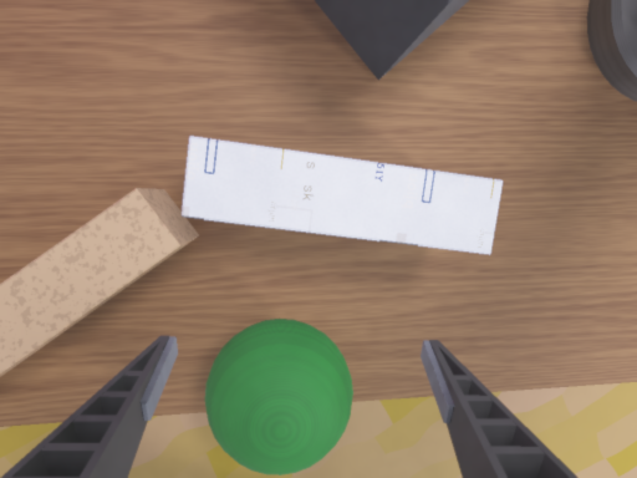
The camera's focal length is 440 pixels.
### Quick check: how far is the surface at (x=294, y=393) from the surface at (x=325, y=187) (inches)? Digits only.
3.2

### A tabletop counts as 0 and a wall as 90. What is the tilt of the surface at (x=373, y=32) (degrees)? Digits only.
90

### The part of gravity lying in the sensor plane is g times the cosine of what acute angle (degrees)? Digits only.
82

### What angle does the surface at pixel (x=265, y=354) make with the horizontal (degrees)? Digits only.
52

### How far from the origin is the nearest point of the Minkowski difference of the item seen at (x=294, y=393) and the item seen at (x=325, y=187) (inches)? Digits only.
1.7

